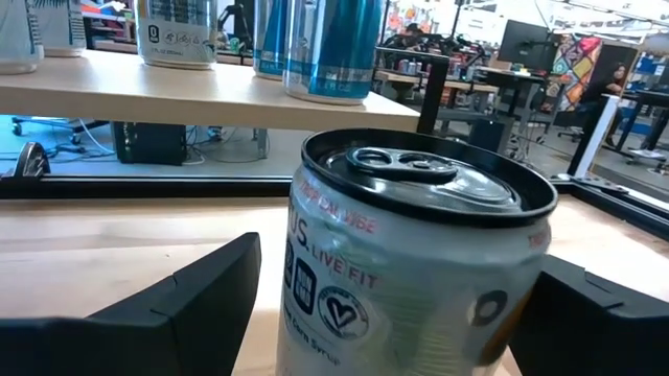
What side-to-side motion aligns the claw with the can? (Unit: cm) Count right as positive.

0.3

